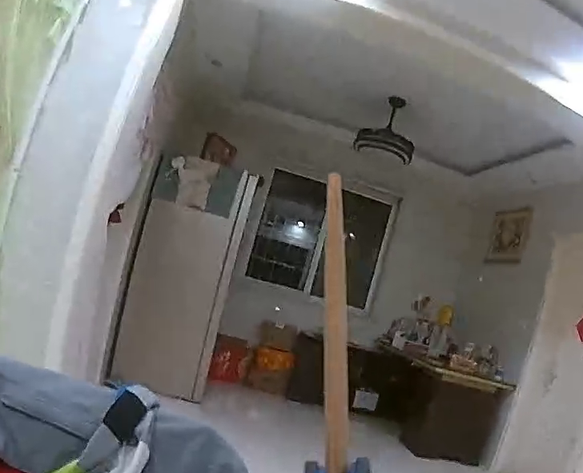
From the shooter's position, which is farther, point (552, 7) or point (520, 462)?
point (520, 462)

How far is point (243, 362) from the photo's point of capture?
4.358 metres

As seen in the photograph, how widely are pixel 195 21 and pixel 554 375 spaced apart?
142.70 inches

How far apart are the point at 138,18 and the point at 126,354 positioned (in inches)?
88.86

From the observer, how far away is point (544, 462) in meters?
2.984

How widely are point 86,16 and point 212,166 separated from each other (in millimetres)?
1663

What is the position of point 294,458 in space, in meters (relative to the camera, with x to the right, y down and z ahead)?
(0.005, 1.276, 2.640)

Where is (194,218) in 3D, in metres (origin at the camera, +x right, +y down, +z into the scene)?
(-0.684, -0.145, 3.452)

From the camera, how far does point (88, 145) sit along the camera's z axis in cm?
195.7

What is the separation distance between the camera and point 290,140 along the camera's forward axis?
4.738 m

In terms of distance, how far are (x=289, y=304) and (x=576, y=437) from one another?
2.862 m

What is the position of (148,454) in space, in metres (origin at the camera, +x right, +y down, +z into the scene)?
(-0.168, 0.240, 0.506)

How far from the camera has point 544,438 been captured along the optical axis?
309.6 centimetres

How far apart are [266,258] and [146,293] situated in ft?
5.250

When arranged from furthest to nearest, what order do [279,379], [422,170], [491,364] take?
1. [422,170]
2. [279,379]
3. [491,364]

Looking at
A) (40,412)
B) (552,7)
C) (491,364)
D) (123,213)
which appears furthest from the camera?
(491,364)

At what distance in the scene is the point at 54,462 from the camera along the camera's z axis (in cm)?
49.1

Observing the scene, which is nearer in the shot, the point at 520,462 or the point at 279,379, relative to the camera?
the point at 520,462

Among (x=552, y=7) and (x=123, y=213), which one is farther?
(x=123, y=213)

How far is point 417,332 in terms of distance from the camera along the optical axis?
4.605 m

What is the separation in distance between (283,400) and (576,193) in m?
3.047

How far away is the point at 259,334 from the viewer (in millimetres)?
4647

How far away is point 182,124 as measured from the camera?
3901 mm
